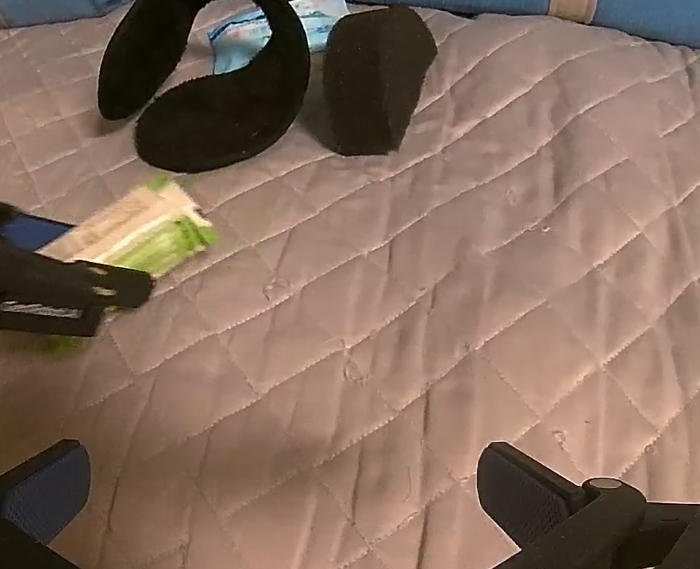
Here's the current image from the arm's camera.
<question>Along the viewing direction, how far away is the quilted bed cover at 454,268?</question>
<answer>approximately 314 mm</answer>
<question>Point to a light-blue packet, then give the depth in mm.</question>
<answer>242,39, 460 mm</answer>
<question>The point at 21,346 is how far from the camera?</question>
<answer>approximately 296 mm</answer>
<question>Find the black foam block. Give the pixel, then the depth in mm.</question>
<answer>378,82, 350 mm</answer>
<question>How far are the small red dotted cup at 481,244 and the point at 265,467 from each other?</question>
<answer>I don't see the small red dotted cup anywhere in the frame.</answer>
